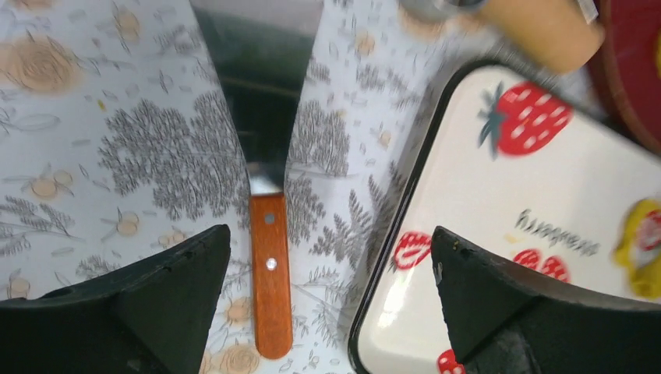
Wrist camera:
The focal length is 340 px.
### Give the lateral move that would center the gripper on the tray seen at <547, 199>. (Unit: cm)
Right: 19.4 cm.

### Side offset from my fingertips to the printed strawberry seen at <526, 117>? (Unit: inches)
Right: 6.4 in.

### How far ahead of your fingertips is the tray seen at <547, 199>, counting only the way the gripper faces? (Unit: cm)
10.3 cm.

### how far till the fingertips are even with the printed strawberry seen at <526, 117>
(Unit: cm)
14.1 cm.

